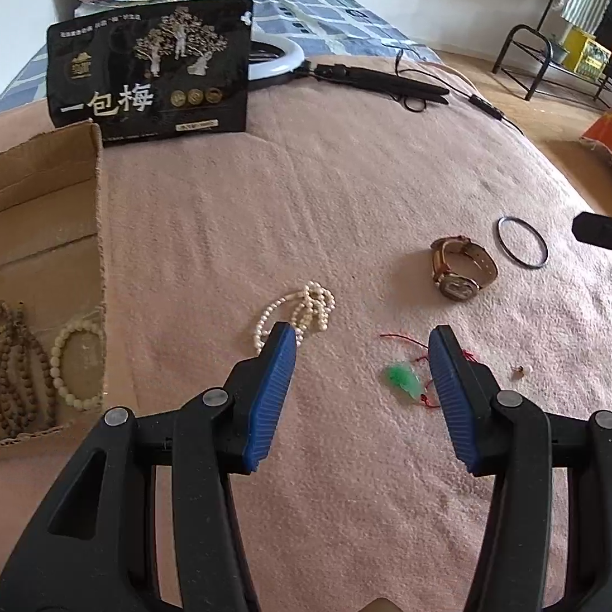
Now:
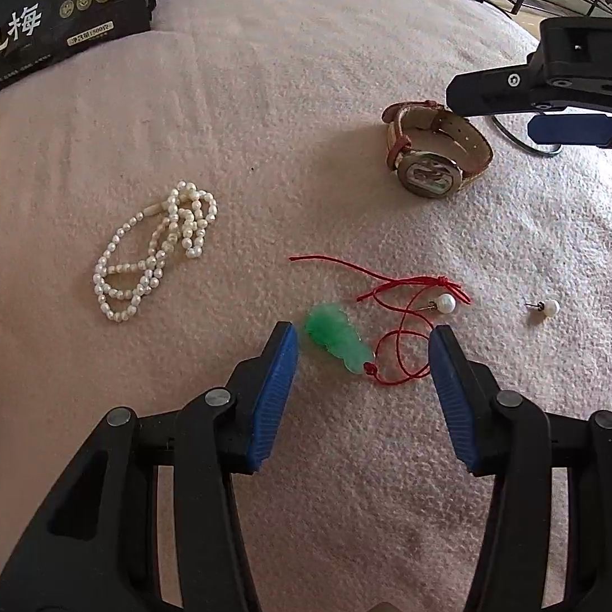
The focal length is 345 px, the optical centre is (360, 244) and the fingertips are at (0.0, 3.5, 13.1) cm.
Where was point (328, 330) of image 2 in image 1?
[401, 376]
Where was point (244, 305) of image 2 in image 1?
[354, 360]
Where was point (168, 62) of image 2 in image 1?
[274, 174]
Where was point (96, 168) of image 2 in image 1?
[235, 257]
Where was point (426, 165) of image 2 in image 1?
[457, 282]
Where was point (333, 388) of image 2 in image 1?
[402, 408]
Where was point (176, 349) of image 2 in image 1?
[314, 383]
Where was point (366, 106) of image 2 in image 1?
[419, 234]
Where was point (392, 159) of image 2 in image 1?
[437, 276]
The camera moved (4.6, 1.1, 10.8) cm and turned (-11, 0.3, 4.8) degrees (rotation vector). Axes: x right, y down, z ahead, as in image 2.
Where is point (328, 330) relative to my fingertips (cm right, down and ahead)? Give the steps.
Match in image 1: (401, 376)
Lens distortion: too large to triangulate
Depth by eye ≈ 13.1 cm
Right of the camera = (x - centre x) · depth / focal length = (328 - 360) · 13.1 / 345 = -1.2 cm
Down from the camera = (y - centre y) · depth / focal length = (330 - 244) · 13.1 / 345 = 3.3 cm
Offset = (right, down, depth) - fingertips = (-1.2, 3.3, 13.1) - (0.0, 3.5, 13.1) = (-1.2, -0.2, 0.0) cm
Between the fingers? yes
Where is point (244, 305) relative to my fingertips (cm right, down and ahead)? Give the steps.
Match in image 1: (354, 360)
Lens distortion: small
Without the rotation = (354, 360) rotated by (11, -0.3, -4.8) degrees = (359, 290)
Parallax in x = 359 - 244 = 115 px
Pixels from centre = 359 - 360 = -1 px
Depth = (focal length · move right - pixels from centre · move ahead) / parallax = (345 · 4.6 - (-1) · 10.8) / 115 = (1587 - (-10.8)) / 115 = 1597.8 / 115 = 13.9 cm
Right of the camera ≈ -4.9 cm
Down from the camera ≈ 2.6 cm
Offset = (right, down, depth) - fingertips = (-4.9, 2.6, 13.9) - (0.0, 3.5, 13.1) = (-4.9, -0.9, 0.8) cm
Between the fingers? maybe
